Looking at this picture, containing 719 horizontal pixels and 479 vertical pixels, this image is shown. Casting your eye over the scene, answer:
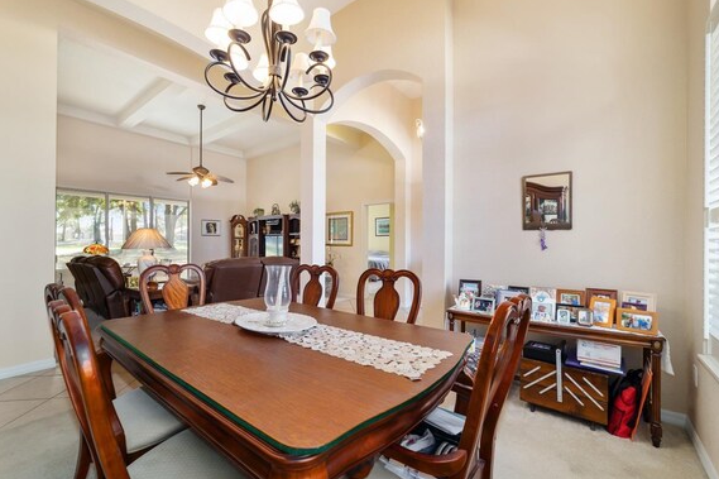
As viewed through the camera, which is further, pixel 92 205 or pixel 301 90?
pixel 92 205

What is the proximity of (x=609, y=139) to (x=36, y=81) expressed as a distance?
4.94m

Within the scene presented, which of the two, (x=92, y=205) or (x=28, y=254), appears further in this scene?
(x=92, y=205)

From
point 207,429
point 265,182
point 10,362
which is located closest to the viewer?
point 207,429

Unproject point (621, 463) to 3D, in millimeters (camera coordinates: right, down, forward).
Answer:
(1446, 1238, 1768)

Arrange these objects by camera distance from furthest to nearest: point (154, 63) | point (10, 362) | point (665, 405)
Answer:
point (154, 63) → point (10, 362) → point (665, 405)

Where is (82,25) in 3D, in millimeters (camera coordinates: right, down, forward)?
(-2716, -2094, 3210)

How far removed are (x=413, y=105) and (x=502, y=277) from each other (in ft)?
13.1

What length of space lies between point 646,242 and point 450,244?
136 cm

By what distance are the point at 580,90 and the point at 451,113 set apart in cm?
98

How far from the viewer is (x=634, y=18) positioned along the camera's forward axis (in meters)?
2.29

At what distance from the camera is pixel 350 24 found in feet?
11.9

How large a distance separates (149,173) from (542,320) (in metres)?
7.34

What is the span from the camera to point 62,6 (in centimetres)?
312

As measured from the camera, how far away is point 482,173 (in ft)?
9.42

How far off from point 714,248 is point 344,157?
5.86 meters

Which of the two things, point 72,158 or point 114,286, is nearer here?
point 114,286

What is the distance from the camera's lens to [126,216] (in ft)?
20.8

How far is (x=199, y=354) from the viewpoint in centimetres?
121

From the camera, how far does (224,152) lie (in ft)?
25.7

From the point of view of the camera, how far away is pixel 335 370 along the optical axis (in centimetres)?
108

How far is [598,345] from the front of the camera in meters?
2.15

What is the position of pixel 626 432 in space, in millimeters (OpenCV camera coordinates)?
(1665, 1209, 2000)
